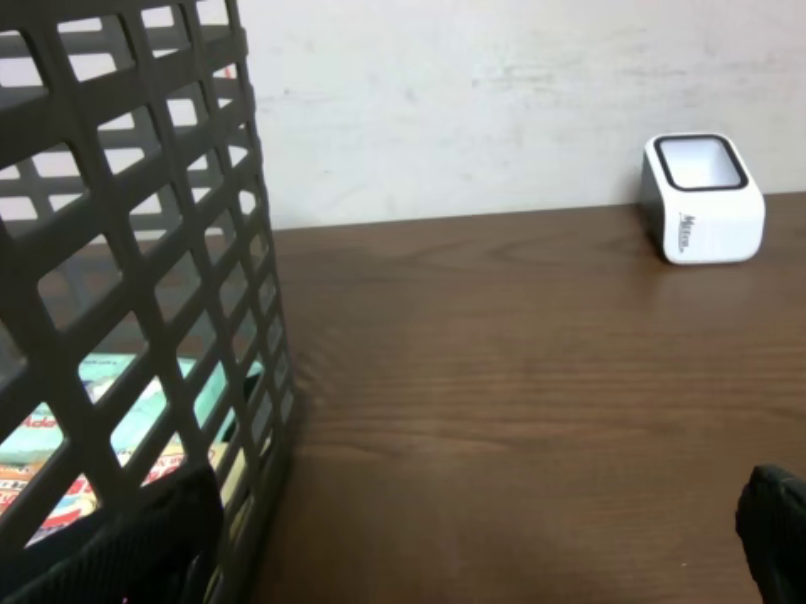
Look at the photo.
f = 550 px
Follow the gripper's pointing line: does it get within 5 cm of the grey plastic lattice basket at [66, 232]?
No.

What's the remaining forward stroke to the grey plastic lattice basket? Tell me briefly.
About 4.8 cm.

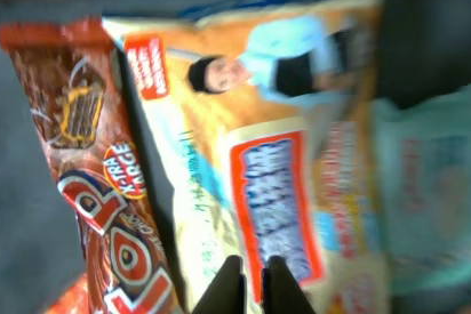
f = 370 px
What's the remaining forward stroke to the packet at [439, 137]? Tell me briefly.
About 12.3 cm.

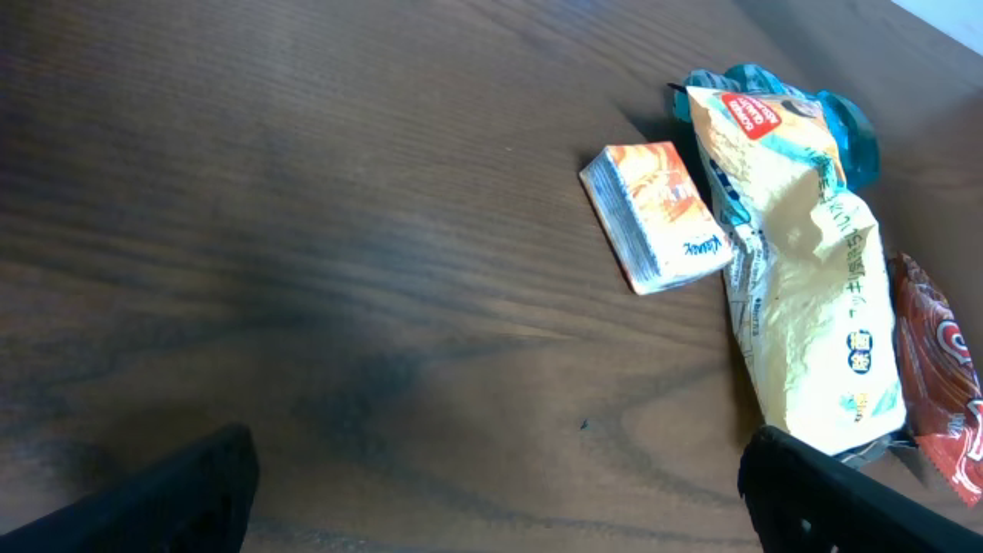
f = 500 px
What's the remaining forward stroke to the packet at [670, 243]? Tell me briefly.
About 14.7 cm.

